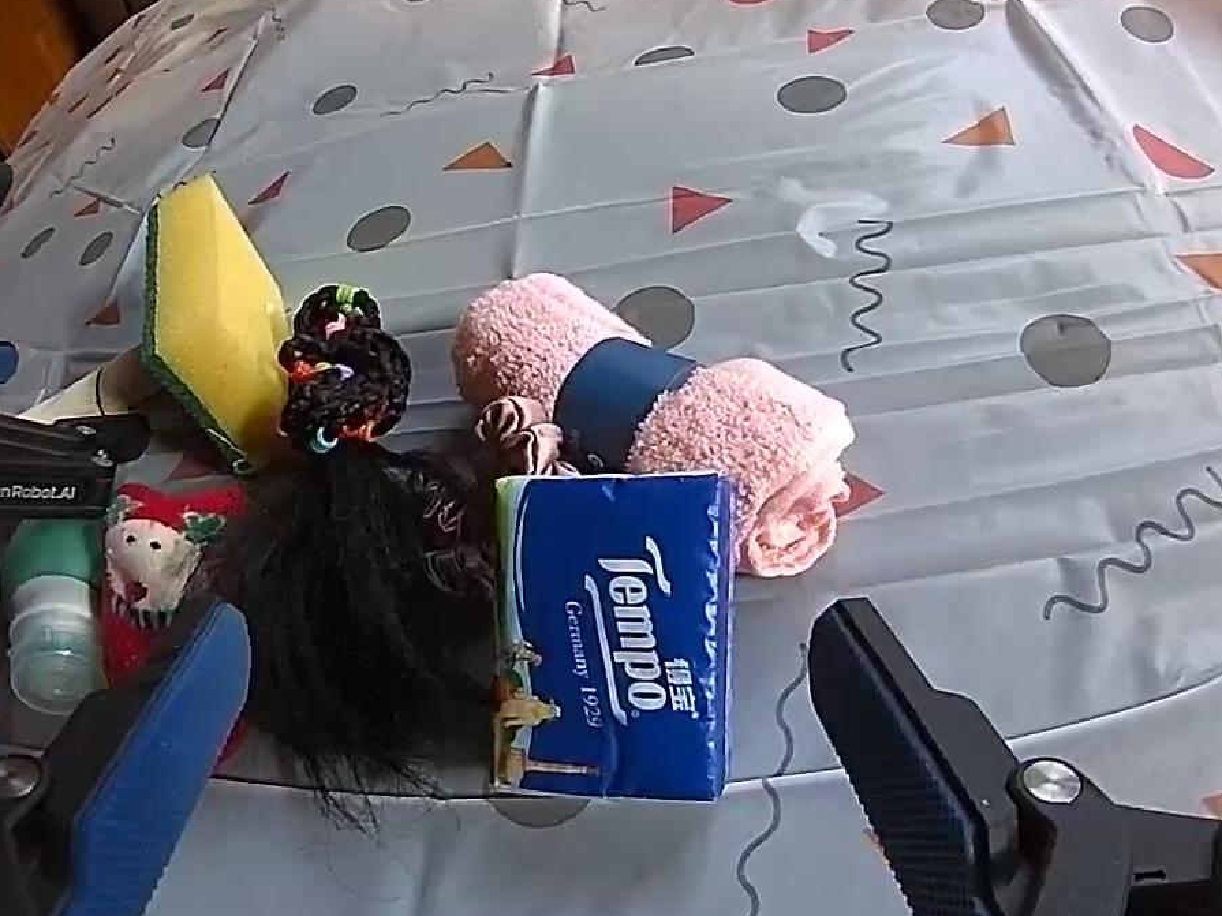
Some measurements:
Prompt: Before I do anything, I need to know how wide the blue Tempo tissue pack located at (x=612, y=688) is. In meters, please.
Response: 0.051 m

Prompt: If I'm looking through this camera, how far away is the yellow sponge located at (x=217, y=325) (meters)?
Response: 0.248 m

Prompt: How far from the camera would you say the blue Tempo tissue pack located at (x=612, y=688) is (meters)?
Response: 0.171 m

